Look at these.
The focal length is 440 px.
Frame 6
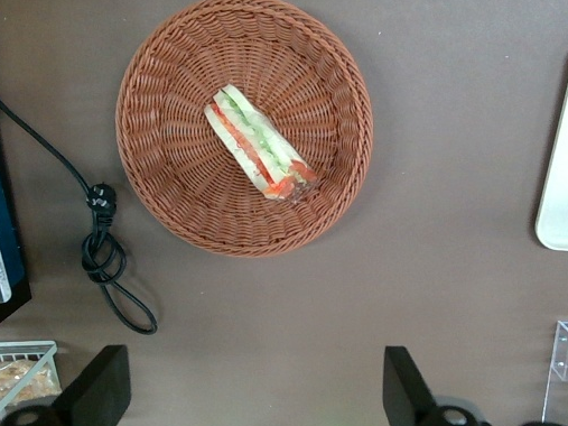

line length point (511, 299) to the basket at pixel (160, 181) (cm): 49.1
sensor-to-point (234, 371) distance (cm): 64.7
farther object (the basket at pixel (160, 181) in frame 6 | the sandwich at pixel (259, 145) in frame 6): basket
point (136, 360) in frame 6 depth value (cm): 65.1
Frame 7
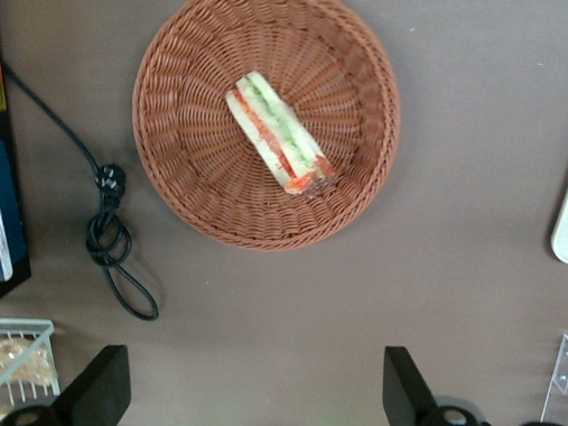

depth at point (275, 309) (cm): 60.5
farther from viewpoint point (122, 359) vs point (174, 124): point (174, 124)
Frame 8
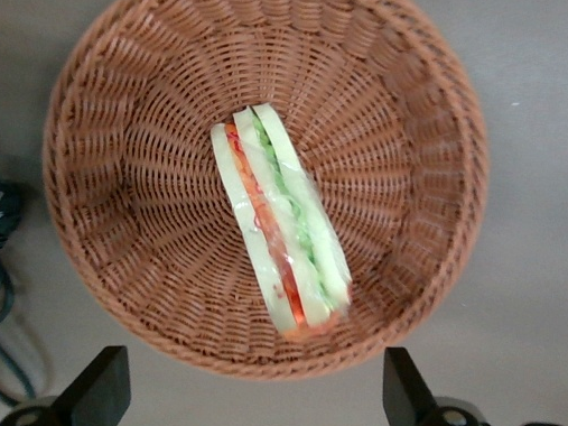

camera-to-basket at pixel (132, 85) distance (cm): 30.4
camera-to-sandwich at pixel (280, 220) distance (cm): 26.1
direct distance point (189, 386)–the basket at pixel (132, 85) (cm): 26.9
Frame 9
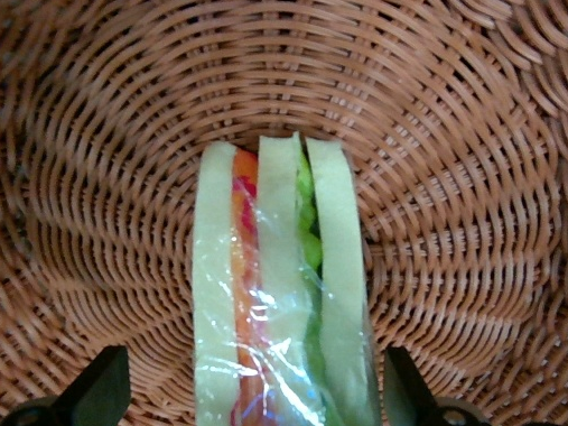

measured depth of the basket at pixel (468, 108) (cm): 14.5
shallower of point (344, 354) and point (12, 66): point (344, 354)
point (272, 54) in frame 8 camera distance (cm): 30.0
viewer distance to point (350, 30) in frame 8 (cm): 27.8
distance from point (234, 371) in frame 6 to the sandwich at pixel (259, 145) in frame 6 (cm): 36.5
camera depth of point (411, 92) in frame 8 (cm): 28.7
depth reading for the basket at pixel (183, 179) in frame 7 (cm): 52.8
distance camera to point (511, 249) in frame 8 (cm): 35.0
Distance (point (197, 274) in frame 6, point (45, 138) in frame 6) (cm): 26.3
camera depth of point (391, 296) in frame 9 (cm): 17.6
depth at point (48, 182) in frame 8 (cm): 29.0
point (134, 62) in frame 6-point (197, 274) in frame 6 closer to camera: point (134, 62) in frame 6
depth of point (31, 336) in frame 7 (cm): 63.0
